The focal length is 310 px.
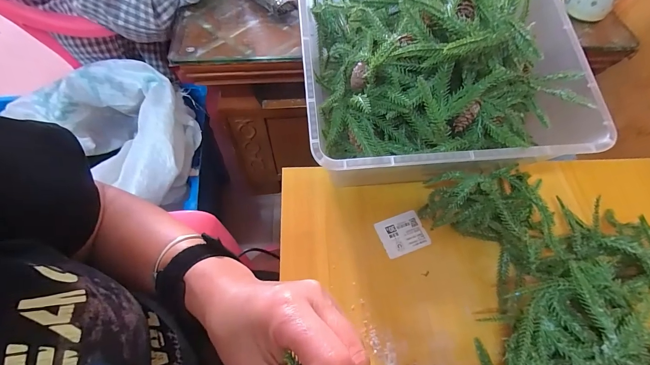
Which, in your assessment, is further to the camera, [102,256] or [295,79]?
[295,79]

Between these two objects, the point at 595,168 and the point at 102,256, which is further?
the point at 595,168

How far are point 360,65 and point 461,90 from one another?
104mm

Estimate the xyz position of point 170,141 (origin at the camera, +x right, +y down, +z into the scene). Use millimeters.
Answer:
(-294, -77, 591)

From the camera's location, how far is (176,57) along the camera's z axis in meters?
0.493

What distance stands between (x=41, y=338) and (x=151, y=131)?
19.70 inches

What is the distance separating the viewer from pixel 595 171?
44.0 centimetres

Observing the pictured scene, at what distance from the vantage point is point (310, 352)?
0.138m

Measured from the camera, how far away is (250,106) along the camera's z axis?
24.91 inches

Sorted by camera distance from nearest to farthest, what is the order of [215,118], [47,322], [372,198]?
[47,322] → [372,198] → [215,118]

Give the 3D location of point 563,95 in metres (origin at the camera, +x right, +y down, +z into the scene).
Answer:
(0.243, -0.089, 0.318)

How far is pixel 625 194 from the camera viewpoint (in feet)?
1.398

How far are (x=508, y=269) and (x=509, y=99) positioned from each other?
0.199m

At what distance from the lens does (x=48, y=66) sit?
152.8cm

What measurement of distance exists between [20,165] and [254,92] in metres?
0.454

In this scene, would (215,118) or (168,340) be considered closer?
(168,340)

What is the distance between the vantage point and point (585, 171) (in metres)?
0.443

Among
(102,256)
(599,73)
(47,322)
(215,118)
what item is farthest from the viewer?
(215,118)

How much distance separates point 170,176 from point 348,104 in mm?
400

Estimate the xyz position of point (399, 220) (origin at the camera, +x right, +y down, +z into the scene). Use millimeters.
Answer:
(96, 49, 402)

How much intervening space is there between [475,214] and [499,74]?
152 mm

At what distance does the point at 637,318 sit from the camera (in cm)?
26.1

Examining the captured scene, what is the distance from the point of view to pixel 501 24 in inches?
11.63
